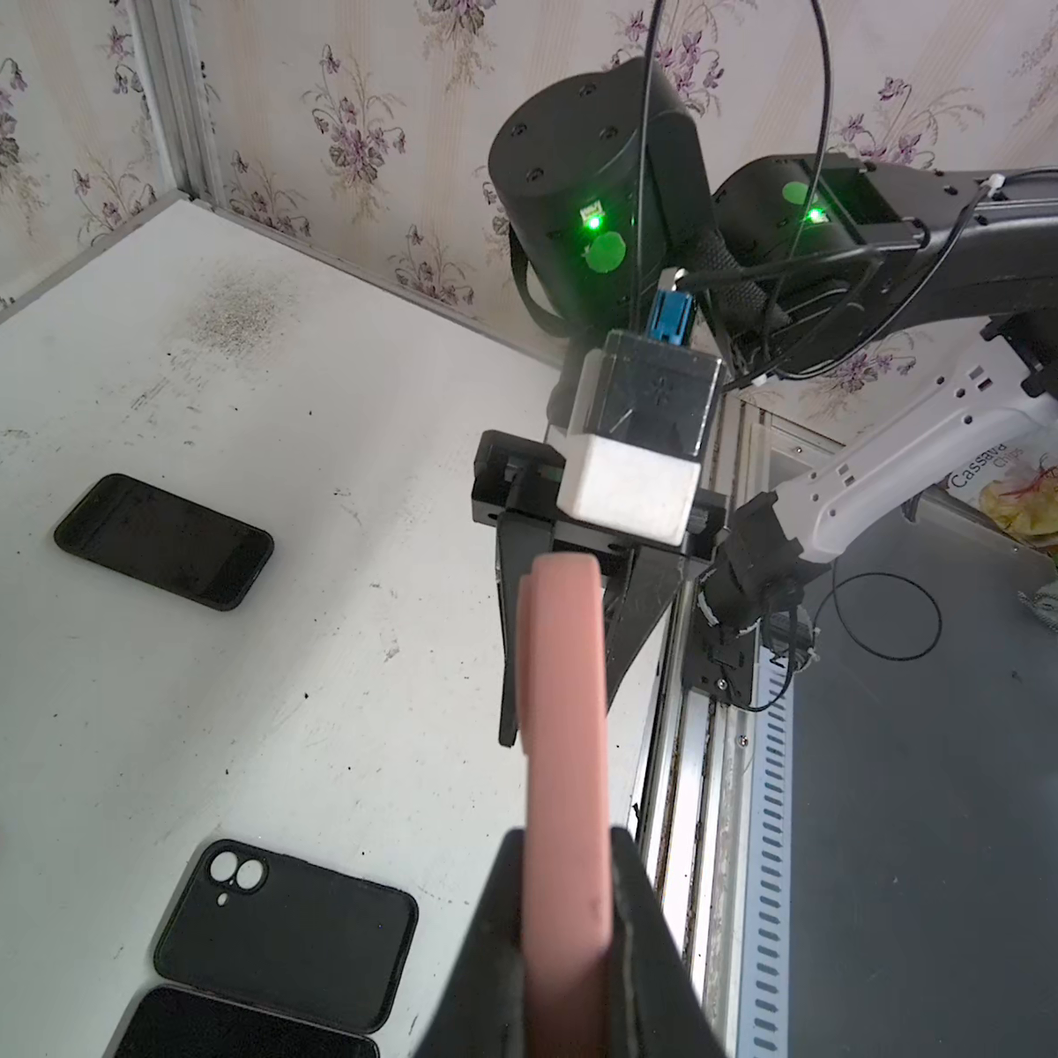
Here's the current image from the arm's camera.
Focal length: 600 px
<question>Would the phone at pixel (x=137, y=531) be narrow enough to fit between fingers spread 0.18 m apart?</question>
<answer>Yes.</answer>
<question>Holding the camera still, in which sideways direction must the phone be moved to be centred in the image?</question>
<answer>right</answer>
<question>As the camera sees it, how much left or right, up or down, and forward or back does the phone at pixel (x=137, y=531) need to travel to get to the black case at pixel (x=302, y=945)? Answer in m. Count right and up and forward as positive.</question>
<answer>0.185, -0.253, -0.106</answer>
